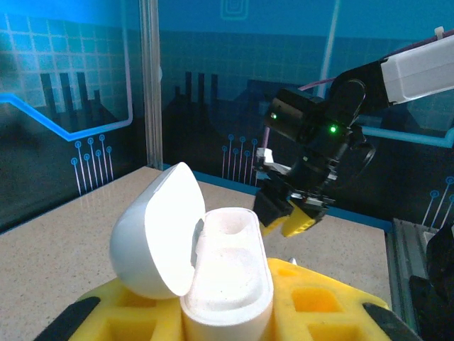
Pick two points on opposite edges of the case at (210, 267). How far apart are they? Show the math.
Real size ≈ 3.8 cm
Endpoints: (134, 201), (269, 318)
Size in pixels = sqrt((269 - 134)^2 + (318 - 201)^2) = 179 px
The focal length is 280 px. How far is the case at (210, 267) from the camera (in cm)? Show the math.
Distance = focal length * real size / size in pixels = 280 * 3.8 / 179 = 5.9 cm
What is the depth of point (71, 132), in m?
0.665
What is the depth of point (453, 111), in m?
0.561
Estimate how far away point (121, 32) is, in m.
0.731
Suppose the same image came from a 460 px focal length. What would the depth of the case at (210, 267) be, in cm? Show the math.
Distance = focal length * real size / size in pixels = 460 * 3.8 / 179 = 9.8 cm
